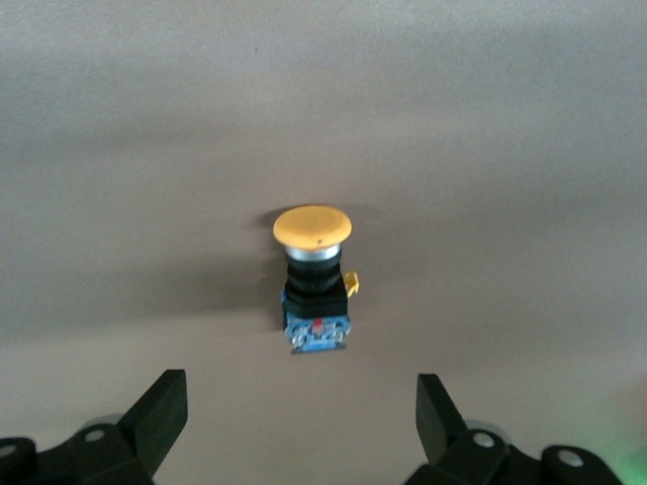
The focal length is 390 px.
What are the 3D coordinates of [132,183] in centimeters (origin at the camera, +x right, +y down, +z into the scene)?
(-9.6, -3.1, 19.3)

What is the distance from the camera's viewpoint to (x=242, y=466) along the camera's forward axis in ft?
0.998

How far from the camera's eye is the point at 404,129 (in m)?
0.199

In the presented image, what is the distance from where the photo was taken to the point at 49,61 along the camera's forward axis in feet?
0.541

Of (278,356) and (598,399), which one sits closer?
(278,356)

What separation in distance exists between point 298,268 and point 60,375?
172 millimetres

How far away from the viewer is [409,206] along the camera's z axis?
0.219 meters

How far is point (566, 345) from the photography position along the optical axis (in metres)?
0.290

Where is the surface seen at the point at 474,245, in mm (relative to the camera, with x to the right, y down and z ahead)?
(90, -1, 237)

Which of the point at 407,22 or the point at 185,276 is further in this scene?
the point at 185,276

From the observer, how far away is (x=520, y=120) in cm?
20.5

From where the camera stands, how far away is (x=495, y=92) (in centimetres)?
19.6

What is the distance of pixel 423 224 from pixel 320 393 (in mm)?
142

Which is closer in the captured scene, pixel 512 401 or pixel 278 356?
pixel 278 356

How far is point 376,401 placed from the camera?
11.43 inches

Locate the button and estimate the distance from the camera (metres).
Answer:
(314,274), 0.200 metres

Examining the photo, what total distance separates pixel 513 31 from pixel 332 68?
0.289 ft

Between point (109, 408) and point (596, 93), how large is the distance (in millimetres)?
347
